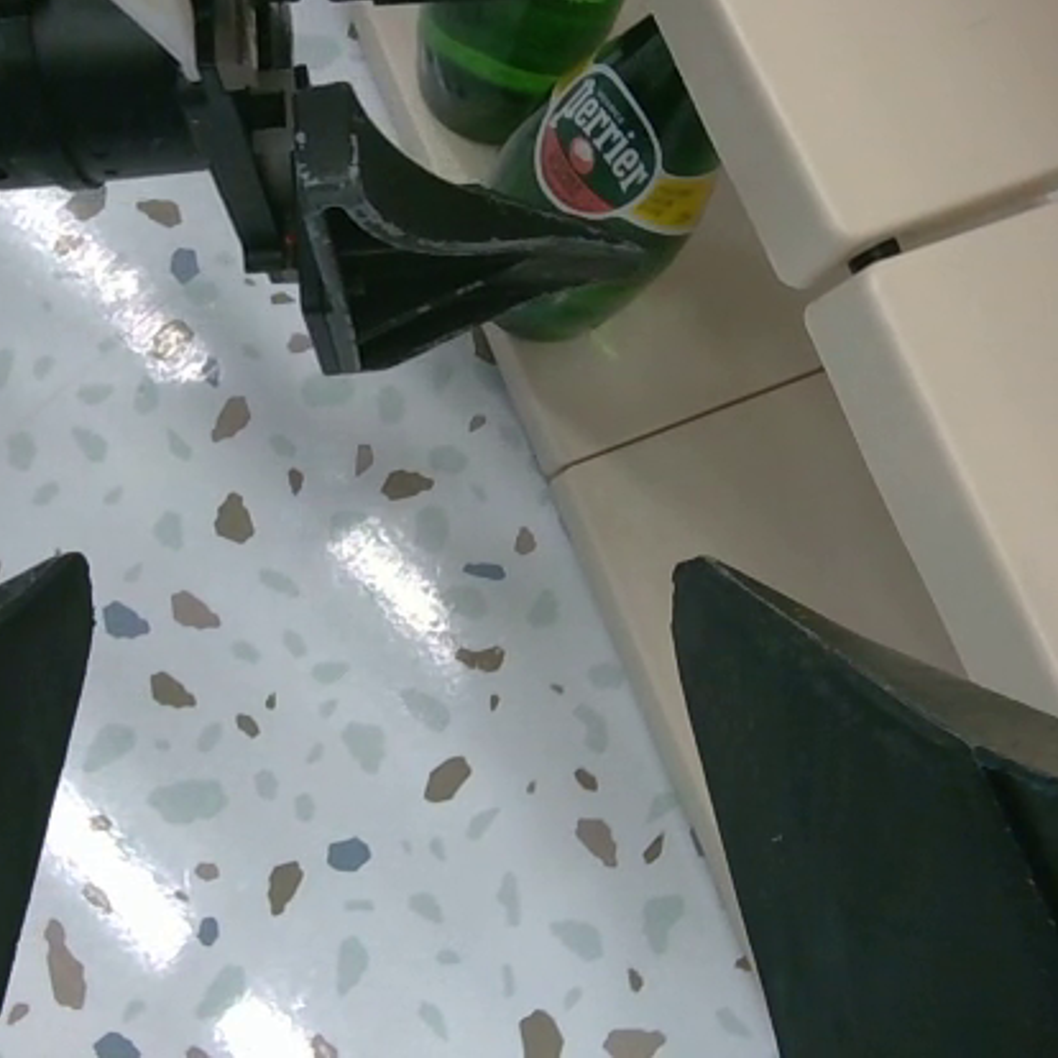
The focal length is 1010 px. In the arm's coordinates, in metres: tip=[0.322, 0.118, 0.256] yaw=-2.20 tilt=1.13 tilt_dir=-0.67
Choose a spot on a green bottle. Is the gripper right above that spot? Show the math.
Green bottle: pixel (614, 152)
Where the gripper would land: (334, 665)
Gap right in the picture ≈ 0.069 m
Gap up in the picture ≈ 0.127 m
Picture right, in the arm's axes = (cos(yaw), sin(yaw)) = (cos(-2.20), sin(-2.20)) = (-0.589, -0.808)
Picture up, in the arm's axes = (-sin(yaw), cos(yaw)) = (0.808, -0.589)
Move = gap right · picture right + gap up · picture up = 0.069 · (-0.589, -0.808) + 0.127 · (0.808, -0.589) = (0.062, -0.131) m
Target = tip + move = (0.322, 0.118) + (0.062, -0.131) = (0.384, -0.013) m
Distance to move = √(0.062² + (-0.131)²) = 0.145 m
Lined up (within 0.02 m)? 0.145 ≥ 0.02, so no
